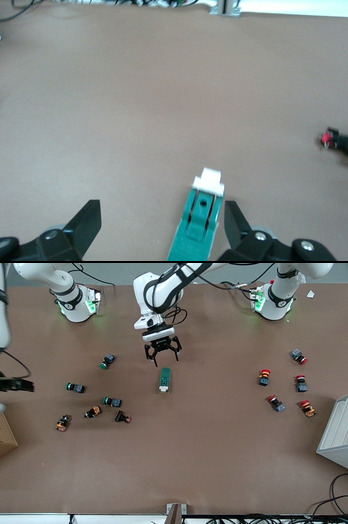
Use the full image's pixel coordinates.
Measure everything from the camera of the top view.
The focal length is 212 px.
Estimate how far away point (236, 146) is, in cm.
34.6
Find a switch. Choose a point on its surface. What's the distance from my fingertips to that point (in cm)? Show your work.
Where the fingertips would meet: at (162, 212), depth ≈ 16.4 cm
Switch: at (199, 226), depth ≈ 24.9 cm
Forward = object depth - fingertip depth = 24.9 - 16.4 = 8.5 cm
Right of the fingertips ≈ 3.8 cm
Down from the fingertips ≈ 4.9 cm
Distance = √(forward² + right² + down²) = √(8.5² + 3.8² + 4.9²) = 10.5 cm
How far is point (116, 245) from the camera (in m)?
0.28
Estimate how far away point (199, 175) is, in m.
0.32
